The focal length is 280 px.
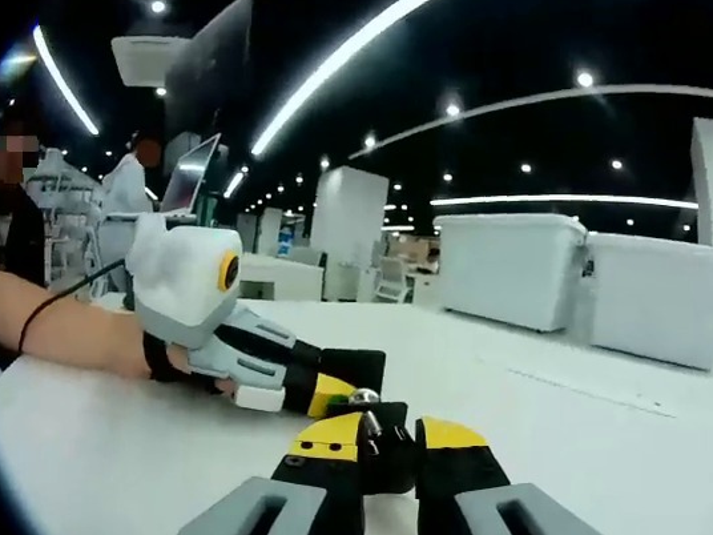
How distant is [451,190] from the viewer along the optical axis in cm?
477.2

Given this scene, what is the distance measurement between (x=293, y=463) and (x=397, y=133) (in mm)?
4334

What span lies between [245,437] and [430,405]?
0.521ft

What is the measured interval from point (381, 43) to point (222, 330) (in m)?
3.00

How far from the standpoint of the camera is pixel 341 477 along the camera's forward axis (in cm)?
6.1

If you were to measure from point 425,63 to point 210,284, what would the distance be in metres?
3.14

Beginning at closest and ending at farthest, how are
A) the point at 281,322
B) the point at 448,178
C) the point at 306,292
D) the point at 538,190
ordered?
the point at 281,322
the point at 306,292
the point at 538,190
the point at 448,178

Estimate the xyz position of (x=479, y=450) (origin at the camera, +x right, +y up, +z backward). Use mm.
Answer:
(36, -56, -67)

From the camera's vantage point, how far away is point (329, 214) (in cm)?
447.1

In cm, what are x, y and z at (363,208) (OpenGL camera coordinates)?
(11.0, 97.1, -453.7)

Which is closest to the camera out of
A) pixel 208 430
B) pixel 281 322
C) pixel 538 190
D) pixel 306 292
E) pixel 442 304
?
pixel 208 430

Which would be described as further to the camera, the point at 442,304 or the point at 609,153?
the point at 609,153

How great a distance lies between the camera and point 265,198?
5.22 metres

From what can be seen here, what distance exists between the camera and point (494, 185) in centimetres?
432.3

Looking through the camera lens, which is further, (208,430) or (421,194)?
(421,194)

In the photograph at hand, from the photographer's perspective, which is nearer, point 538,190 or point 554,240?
point 554,240

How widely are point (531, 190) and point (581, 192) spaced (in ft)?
2.96

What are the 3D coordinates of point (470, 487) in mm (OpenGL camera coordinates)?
(27, -56, -51)

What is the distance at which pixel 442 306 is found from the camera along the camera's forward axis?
83.4 cm

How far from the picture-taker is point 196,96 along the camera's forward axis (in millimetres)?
686

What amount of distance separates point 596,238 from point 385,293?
3086mm

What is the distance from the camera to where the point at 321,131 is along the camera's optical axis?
4078mm

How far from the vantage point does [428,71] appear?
241.7 centimetres
